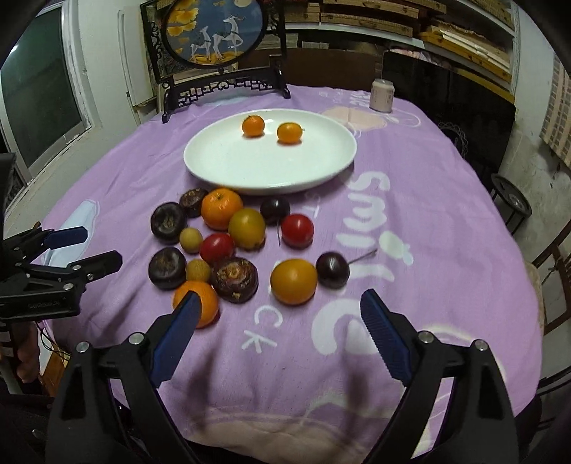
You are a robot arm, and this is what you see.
The depth of the spot at column 232, row 248 is 19 cm.
Between the spot at column 217, row 137 and the spot at column 235, row 304, the one more in the foreground is the spot at column 235, row 304.
The spot at column 343, row 343 is at a depth of 15 cm.
The distance from the camera to the spot at column 200, row 301 is 11 cm.
Relative to the camera, the spot at column 326, row 264 sits at a depth of 17 cm.
The photo places the spot at column 237, row 185 at a depth of 22 cm.
